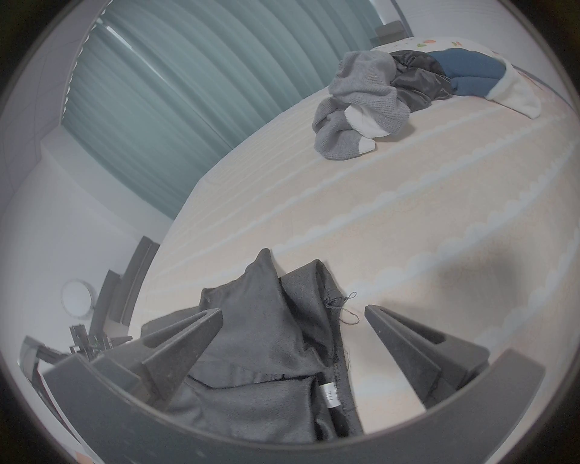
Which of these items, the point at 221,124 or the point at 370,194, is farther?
the point at 221,124

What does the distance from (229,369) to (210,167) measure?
1.812m

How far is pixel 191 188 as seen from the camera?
67.77 inches

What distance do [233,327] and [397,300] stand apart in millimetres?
177

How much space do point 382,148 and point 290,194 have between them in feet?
0.530

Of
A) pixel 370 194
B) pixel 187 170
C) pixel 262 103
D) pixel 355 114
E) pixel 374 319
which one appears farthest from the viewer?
pixel 187 170

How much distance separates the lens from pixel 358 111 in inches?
8.26

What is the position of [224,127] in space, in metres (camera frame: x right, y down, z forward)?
(-0.597, -0.951, 1.202)

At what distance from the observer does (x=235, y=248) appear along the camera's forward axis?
0.881 ft

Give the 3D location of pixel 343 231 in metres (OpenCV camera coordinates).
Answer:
(0.058, 0.000, 0.164)

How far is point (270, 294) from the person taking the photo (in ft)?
0.518

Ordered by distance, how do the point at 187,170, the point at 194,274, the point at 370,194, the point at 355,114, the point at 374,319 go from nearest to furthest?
the point at 374,319 < the point at 370,194 < the point at 355,114 < the point at 194,274 < the point at 187,170

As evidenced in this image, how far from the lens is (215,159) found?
1.443 metres

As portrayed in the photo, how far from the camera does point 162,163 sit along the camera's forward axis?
139.9 cm

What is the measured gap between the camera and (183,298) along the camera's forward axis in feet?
0.996

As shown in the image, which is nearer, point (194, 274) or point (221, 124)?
point (194, 274)

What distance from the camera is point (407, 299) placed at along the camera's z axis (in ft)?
0.320

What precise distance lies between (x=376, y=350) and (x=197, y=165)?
194.4 centimetres

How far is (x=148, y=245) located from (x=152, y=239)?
0.110 m

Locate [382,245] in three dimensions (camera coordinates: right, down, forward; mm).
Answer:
(85, 13, 131)

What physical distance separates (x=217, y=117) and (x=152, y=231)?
1823mm

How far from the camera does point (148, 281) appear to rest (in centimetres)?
64.4

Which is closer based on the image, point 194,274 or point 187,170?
point 194,274
